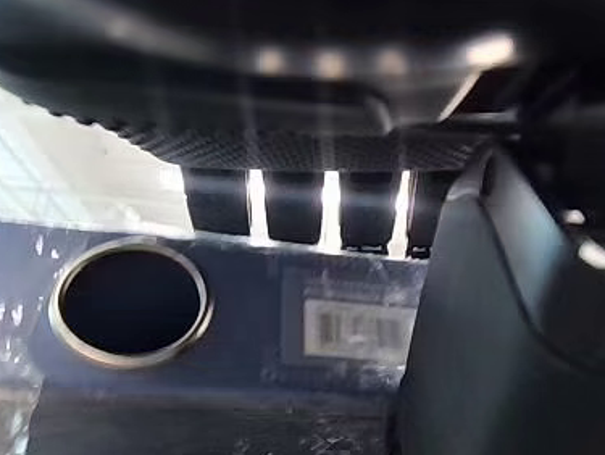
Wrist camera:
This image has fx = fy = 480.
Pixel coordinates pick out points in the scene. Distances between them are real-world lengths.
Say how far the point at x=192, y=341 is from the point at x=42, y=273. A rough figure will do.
3 cm
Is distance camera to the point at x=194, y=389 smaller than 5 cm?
no
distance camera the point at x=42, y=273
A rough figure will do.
10 cm
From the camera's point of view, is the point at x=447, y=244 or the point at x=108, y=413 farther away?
the point at x=108, y=413
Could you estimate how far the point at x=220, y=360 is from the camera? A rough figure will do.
9 cm
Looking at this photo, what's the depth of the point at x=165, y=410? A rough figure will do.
9 cm
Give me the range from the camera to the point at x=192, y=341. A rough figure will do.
9 cm
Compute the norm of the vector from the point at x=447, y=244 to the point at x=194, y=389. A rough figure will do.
6 cm
